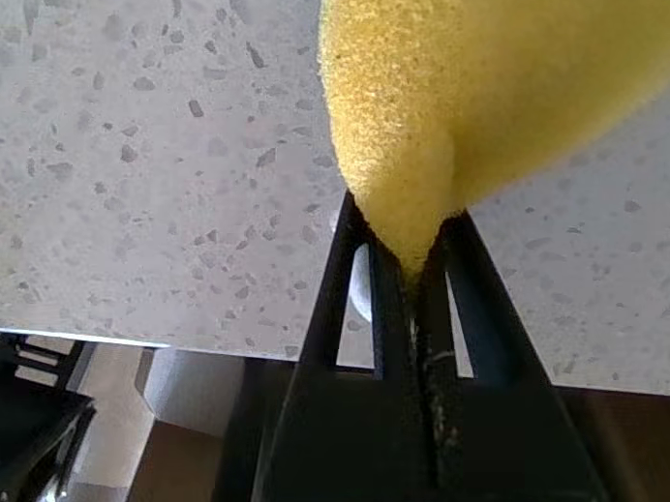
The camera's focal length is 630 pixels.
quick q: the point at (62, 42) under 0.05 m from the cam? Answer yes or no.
No.
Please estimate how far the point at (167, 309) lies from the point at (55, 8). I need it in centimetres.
7.4 cm.
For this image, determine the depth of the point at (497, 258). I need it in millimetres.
146 mm.
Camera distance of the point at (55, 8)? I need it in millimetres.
116 mm.
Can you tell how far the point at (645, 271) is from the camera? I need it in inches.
5.8 in.
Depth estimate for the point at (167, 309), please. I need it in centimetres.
15.7 cm.
